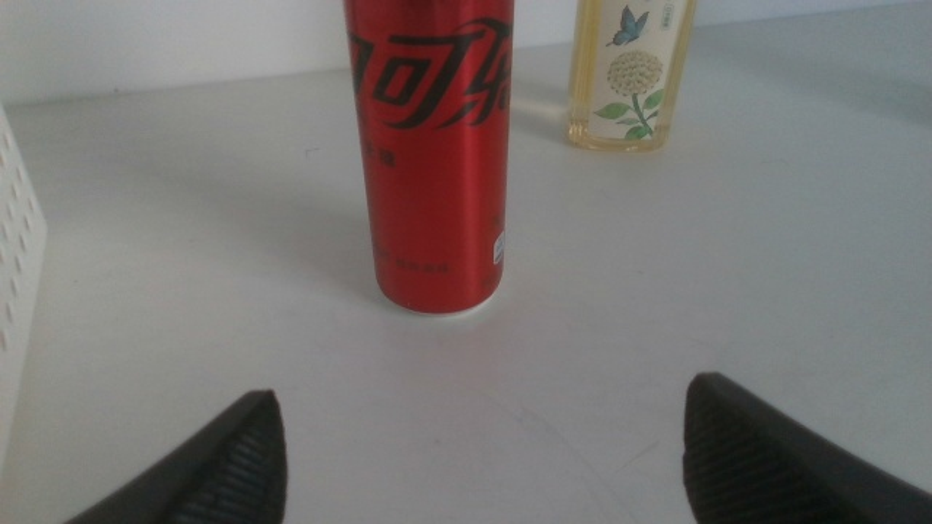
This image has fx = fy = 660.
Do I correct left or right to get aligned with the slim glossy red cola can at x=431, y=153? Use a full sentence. The lateral correction needed for the slim glossy red cola can at x=431, y=153 is to the left.
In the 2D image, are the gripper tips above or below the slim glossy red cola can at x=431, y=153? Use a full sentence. In the 2D image, the gripper tips are below the slim glossy red cola can at x=431, y=153.
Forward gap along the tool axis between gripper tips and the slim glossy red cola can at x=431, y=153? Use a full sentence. The approach-axis offset between the TCP and the slim glossy red cola can at x=431, y=153 is 5 inches.
